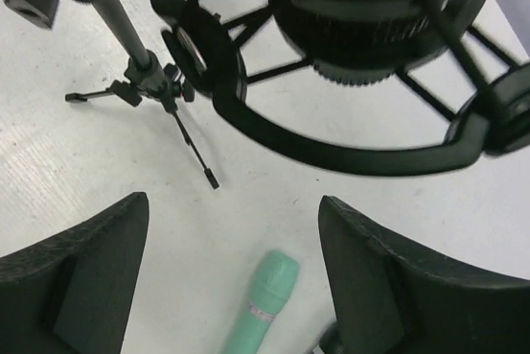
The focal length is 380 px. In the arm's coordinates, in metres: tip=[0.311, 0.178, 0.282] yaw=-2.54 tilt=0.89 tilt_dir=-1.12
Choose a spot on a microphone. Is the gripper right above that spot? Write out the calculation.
Microphone: pixel (275, 276)
Where the gripper would land: (188, 174)
Offset right in the picture ≈ 0.091 m
Offset up in the picture ≈ -0.109 m
Picture right, in the arm's axes = (cos(yaw), sin(yaw)) = (cos(-2.54), sin(-2.54)) = (-0.824, -0.566)
Picture up, in the arm's axes = (-sin(yaw), cos(yaw)) = (0.566, -0.824)
Move = offset right × picture right + offset up × picture up = 0.091 × (-0.824, -0.566) + (-0.109) × (0.566, -0.824) = (-0.137, 0.038) m
New position = tip + move = (0.311, 0.178) + (-0.137, 0.038) = (0.174, 0.216) m
Distance to move = √((-0.137)² + 0.038²) = 0.142 m
Lined up (within 0.02 m)? 0.142 ≥ 0.02, so no
